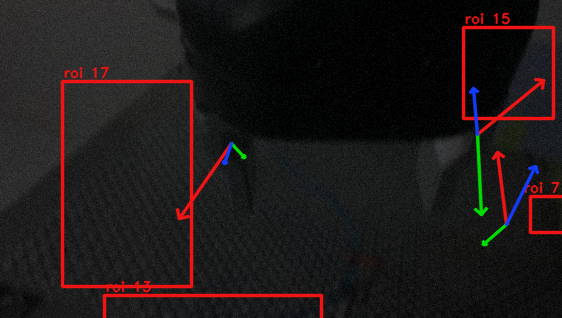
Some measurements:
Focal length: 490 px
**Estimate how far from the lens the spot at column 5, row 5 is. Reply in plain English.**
Judging by eye, the spot at column 5, row 5 is 1.71 metres from the camera.

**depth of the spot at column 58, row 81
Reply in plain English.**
The spot at column 58, row 81 appears at a camera distance of 1.83 metres.

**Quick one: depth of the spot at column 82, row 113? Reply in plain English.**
The spot at column 82, row 113 has a depth from the camera of 1.88 metres.

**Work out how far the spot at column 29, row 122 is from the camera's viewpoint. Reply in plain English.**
The distance between the camera and the spot at column 29, row 122 comes out to 1.98 metres.

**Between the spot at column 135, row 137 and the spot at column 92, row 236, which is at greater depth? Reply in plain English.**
When the spot at column 135, row 137 and the spot at column 92, row 236 are compared by camera distance, the farther is the spot at column 135, row 137.

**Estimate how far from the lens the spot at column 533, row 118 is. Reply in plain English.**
The camera sees the spot at column 533, row 118 at a depth of 1.12 metres.

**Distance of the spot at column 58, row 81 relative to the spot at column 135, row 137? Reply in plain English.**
The distance of the spot at column 135, row 137 from the spot at column 58, row 81 is about 1.16 metres.

